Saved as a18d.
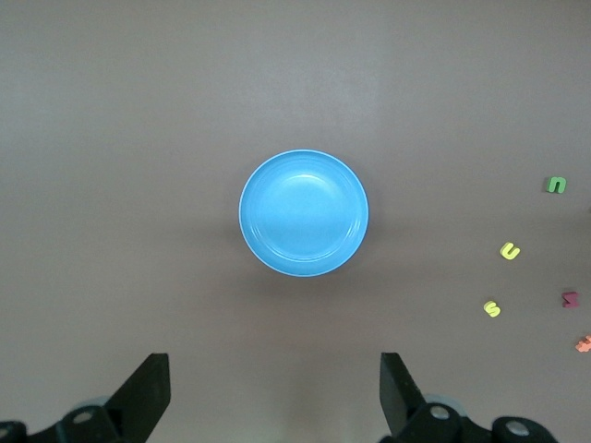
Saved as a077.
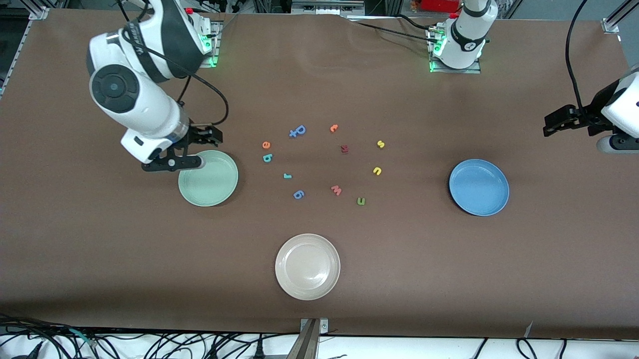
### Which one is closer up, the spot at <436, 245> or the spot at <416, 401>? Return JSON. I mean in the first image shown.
{"estimate": "spot at <416, 401>"}

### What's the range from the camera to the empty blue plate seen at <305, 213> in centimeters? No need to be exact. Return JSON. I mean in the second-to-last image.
{"estimate_cm": 57}

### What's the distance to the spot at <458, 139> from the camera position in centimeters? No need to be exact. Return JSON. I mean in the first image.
{"estimate_cm": 54}

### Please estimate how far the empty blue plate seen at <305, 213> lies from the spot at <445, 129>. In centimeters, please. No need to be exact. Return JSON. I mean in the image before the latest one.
{"estimate_cm": 25}

